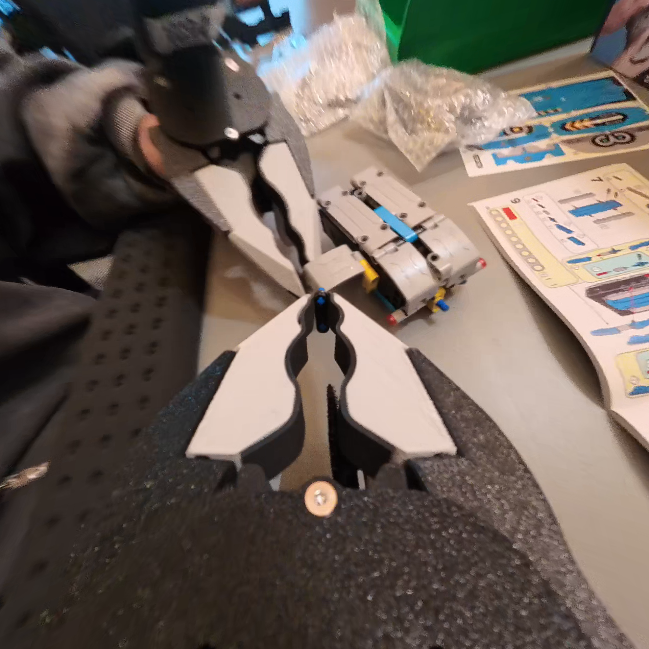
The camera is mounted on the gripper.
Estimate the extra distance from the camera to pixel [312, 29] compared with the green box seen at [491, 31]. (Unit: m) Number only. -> 0.196
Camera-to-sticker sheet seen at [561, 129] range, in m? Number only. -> 0.265
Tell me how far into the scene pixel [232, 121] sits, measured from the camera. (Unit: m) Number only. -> 0.168
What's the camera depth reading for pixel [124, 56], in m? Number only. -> 0.613
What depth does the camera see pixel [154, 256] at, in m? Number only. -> 0.261
